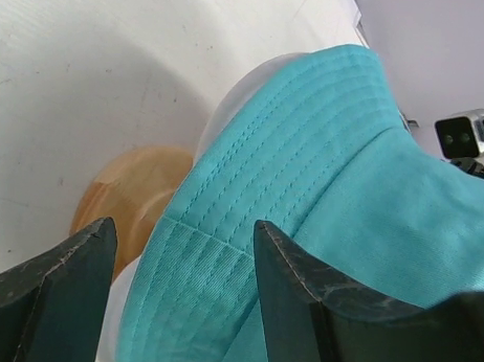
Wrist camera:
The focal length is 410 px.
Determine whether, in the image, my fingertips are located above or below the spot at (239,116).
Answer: Below
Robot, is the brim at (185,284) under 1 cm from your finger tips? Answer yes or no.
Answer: No
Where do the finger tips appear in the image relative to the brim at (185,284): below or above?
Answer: Above
